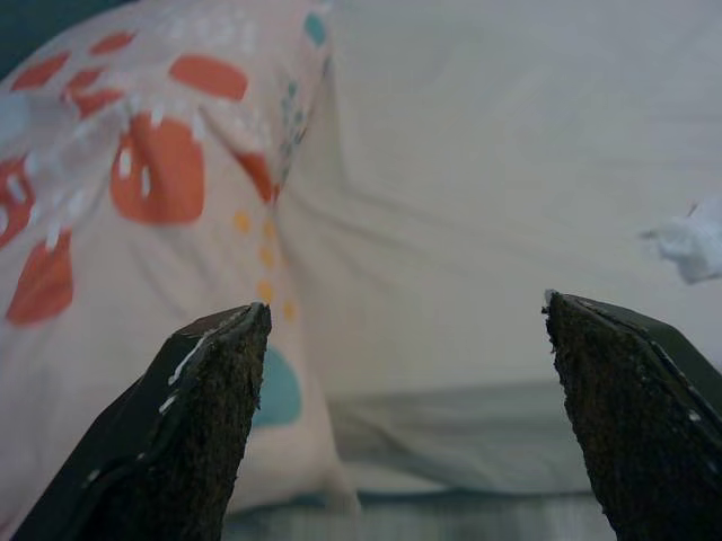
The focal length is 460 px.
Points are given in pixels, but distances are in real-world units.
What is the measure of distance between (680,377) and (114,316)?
0.28 metres

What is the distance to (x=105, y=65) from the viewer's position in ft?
1.22

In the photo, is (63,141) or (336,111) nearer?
(63,141)

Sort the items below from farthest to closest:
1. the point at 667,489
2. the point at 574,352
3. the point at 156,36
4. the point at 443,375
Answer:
the point at 156,36 → the point at 443,375 → the point at 574,352 → the point at 667,489

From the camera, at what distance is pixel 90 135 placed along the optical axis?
287 mm

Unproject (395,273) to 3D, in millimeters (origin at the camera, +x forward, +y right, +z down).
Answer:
(409, 28, 3)

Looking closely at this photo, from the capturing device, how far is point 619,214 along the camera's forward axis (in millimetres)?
414

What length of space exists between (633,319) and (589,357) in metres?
0.01

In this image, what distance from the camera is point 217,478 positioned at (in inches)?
3.09

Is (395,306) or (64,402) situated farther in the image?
(395,306)

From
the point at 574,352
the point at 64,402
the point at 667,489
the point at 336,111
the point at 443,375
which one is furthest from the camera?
the point at 336,111

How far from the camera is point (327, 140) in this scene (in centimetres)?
52.9

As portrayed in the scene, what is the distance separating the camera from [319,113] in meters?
0.56

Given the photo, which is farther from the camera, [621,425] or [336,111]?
[336,111]

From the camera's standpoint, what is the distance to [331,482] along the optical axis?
26.8 cm

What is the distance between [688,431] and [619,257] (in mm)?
371

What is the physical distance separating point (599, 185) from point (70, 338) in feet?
1.45

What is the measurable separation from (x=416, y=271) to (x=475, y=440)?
0.15 metres

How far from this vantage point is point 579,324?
0.09 m

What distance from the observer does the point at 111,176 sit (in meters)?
0.28

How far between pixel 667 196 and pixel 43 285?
487mm

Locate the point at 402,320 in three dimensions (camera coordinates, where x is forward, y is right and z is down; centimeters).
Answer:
(38.2, 3.1, 4.2)

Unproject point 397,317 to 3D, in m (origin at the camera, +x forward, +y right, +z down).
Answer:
(0.384, 0.028, 0.039)
